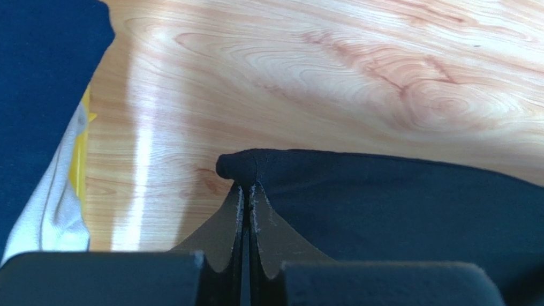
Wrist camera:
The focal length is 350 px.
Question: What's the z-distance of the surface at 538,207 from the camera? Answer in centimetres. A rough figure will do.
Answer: 33 centimeters

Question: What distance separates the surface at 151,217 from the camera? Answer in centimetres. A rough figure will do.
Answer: 25 centimeters

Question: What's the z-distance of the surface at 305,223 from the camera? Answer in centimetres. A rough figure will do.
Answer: 27 centimeters

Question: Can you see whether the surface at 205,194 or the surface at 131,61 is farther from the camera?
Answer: the surface at 205,194

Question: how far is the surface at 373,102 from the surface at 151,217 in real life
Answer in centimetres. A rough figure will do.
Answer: 18 centimeters

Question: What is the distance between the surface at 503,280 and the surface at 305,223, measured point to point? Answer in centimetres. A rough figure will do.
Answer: 22 centimeters

